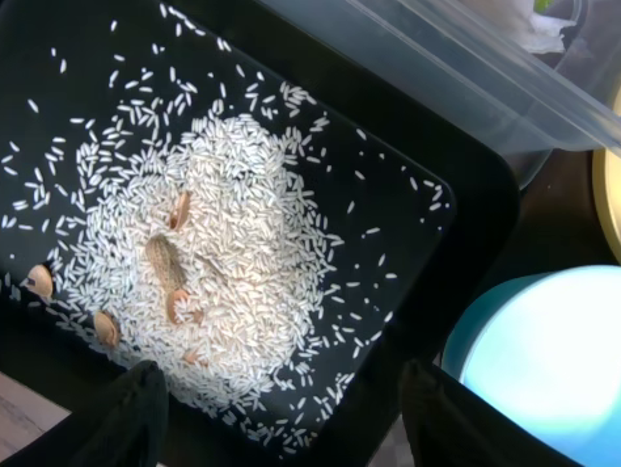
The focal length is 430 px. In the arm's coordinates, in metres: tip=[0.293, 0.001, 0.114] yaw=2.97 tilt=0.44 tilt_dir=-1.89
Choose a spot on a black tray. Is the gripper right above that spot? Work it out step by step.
Black tray: at (12, 340)
Going straight down, the gripper lands at: (261, 295)
Offset right in the image ≈ -0.113 m
Offset up in the image ≈ -0.019 m
Image right, in the arm's axes = (cos(yaw), sin(yaw)) = (cos(2.97), sin(2.97)) = (-0.985, 0.171)
Image up, in the arm's axes = (-sin(yaw), cos(yaw)) = (-0.171, -0.985)
Move = offset right × image right + offset up × image up = -0.113 × (-0.985, 0.171) + (-0.019) × (-0.171, -0.985) = (0.115, -0.001) m
Target = tip + move = (0.293, 0.001) + (0.115, -0.001) = (0.408, 0.000) m
Length of the move = √(0.115² + (-0.001)²) = 0.115 m
Lined up (within 0.02 m)? 0.115 ≥ 0.02, so no
